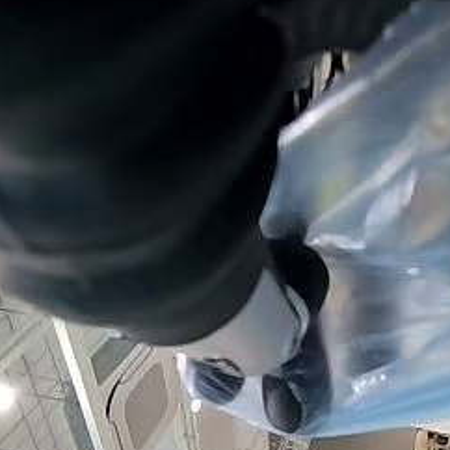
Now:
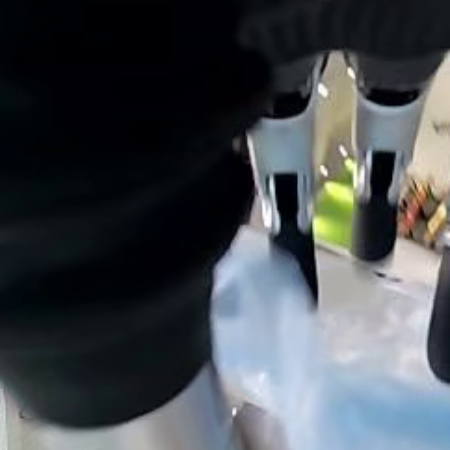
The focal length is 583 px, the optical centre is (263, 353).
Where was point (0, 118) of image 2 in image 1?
on the gripper
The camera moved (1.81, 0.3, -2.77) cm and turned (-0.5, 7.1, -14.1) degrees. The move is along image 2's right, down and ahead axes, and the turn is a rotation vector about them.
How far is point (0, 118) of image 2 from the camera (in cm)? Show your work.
Same point in image 1: it moves with the camera, so can't triangulate
Estimated depth ≈ 3.6 cm
